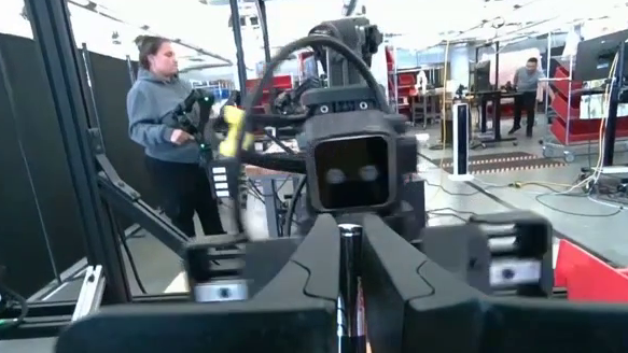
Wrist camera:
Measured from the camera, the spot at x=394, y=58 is 447 cm away.
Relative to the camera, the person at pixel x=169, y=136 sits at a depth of 169 cm.
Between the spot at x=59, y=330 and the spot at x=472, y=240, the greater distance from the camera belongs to the spot at x=59, y=330.
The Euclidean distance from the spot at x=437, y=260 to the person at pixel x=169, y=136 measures 173 cm.
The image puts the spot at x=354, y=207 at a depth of 19 cm.
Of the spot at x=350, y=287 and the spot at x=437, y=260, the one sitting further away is the spot at x=437, y=260.
